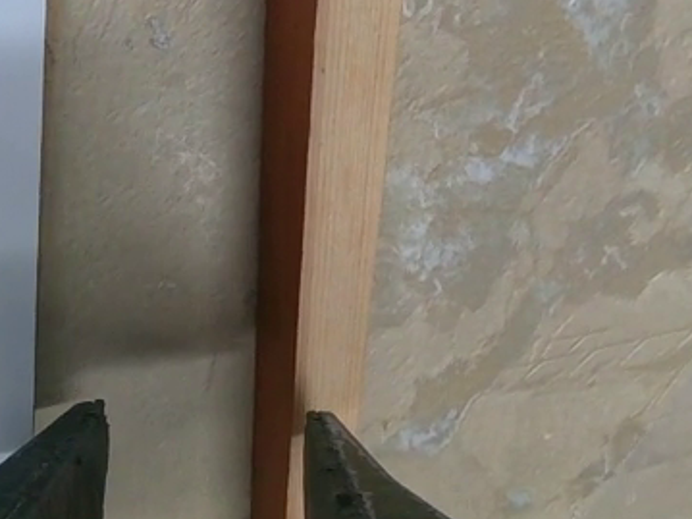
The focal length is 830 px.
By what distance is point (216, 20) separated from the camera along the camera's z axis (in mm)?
131

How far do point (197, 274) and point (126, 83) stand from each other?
3.8 centimetres

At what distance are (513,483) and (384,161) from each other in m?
0.114

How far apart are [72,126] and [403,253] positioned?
73 mm

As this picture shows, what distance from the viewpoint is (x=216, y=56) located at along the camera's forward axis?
0.134 meters

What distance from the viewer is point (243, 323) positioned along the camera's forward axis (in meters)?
0.160

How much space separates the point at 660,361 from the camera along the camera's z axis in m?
0.229

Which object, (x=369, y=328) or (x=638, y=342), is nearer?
(x=369, y=328)

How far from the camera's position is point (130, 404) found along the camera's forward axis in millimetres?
157

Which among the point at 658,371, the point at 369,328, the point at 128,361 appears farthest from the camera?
the point at 658,371

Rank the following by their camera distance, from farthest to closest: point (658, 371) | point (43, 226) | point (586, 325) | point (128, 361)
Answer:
point (658, 371), point (586, 325), point (128, 361), point (43, 226)

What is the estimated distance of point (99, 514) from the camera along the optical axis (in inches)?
5.08

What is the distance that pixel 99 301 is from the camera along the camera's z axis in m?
0.144

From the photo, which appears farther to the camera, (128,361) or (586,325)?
(586,325)

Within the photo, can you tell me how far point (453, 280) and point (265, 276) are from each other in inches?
1.80

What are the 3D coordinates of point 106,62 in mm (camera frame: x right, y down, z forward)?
(-37, -30, 126)

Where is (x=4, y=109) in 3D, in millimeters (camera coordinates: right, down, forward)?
(-50, -22, 117)

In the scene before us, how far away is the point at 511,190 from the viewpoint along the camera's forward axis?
6.95 inches

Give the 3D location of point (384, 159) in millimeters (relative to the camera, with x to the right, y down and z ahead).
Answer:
(6, -18, 149)

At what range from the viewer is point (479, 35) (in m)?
0.156

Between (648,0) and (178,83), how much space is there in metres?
0.096

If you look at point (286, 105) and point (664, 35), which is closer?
point (286, 105)

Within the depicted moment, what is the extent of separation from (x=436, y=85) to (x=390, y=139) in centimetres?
1.3
